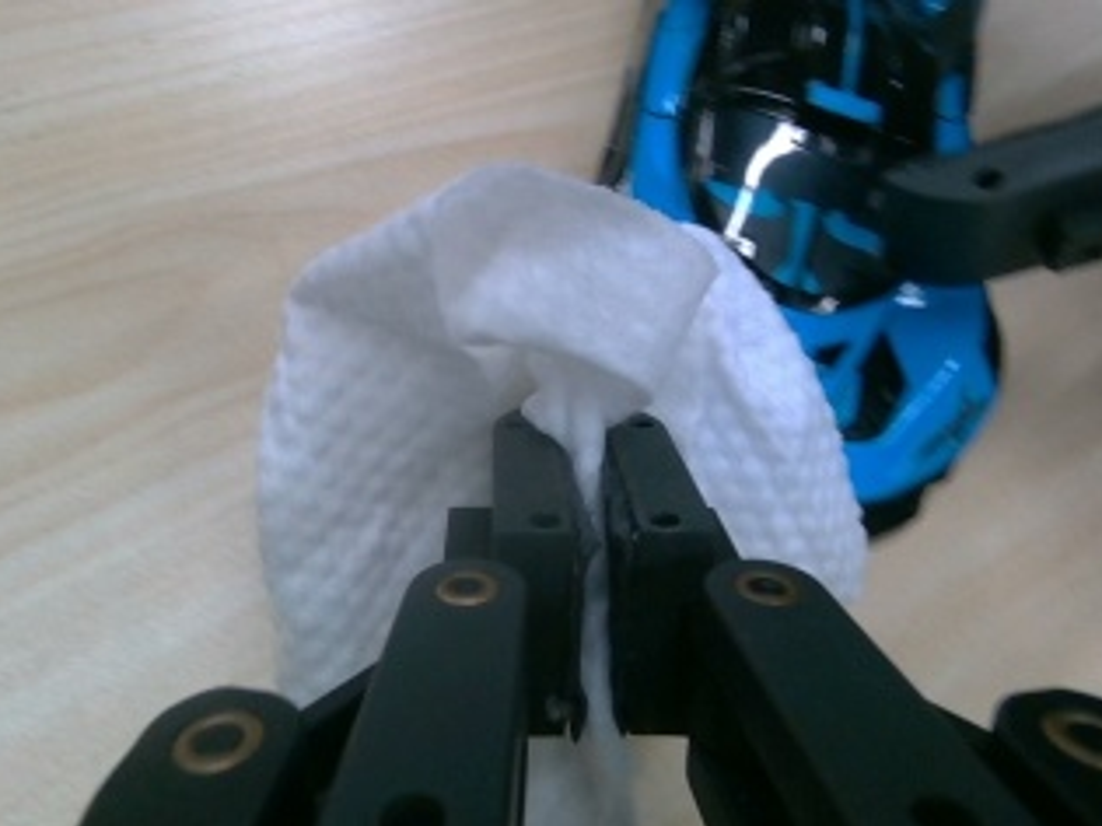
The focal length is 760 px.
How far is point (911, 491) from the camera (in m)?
0.112
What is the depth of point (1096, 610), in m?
0.129
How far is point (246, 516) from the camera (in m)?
0.111
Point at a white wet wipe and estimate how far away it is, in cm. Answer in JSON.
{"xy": [425, 404], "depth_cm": 8.8}
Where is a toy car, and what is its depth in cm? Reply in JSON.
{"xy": [827, 194], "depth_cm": 11.9}
